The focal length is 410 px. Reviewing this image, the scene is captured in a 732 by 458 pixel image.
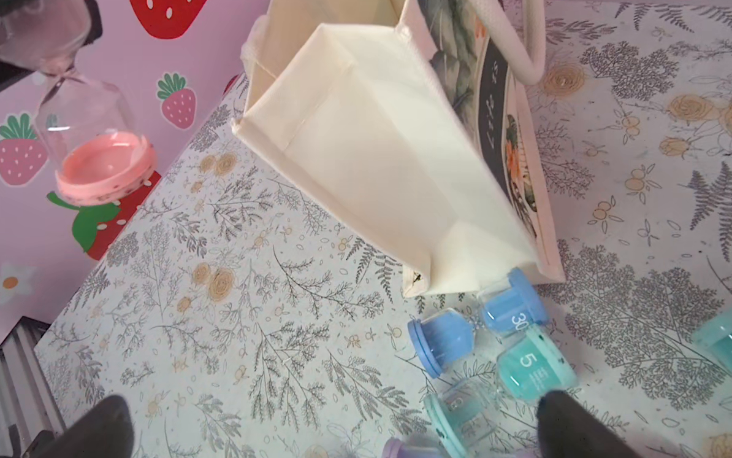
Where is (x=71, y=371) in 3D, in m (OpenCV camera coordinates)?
(-0.393, 0.175, 0.536)

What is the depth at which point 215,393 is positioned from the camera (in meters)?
0.438

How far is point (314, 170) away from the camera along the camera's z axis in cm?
24.4

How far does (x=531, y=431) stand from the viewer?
0.325 metres

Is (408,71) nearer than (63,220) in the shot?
Yes

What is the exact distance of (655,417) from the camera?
0.302 metres

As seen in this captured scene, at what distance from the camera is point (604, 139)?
393 millimetres

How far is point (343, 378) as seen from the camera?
0.393m

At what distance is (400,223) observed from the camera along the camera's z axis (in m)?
0.324

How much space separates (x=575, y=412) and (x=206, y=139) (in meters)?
0.655

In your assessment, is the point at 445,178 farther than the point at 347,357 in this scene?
No

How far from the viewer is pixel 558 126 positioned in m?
0.415

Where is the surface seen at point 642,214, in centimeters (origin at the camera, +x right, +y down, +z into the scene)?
(22.2, -1.3, 35.5)

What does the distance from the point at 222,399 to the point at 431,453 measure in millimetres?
227

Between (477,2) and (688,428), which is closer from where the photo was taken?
(477,2)

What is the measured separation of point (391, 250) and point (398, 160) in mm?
73

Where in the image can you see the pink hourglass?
(103,166)

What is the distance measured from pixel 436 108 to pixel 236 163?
443mm
